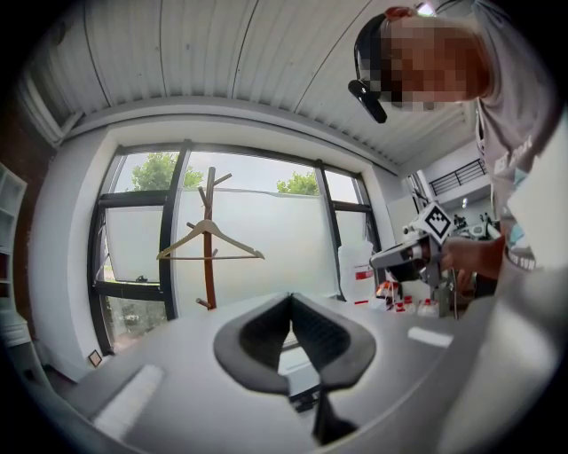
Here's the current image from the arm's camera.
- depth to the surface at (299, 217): 5 feet
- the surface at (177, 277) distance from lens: 3 feet
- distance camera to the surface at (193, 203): 4 feet
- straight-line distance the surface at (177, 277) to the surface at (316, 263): 5 feet
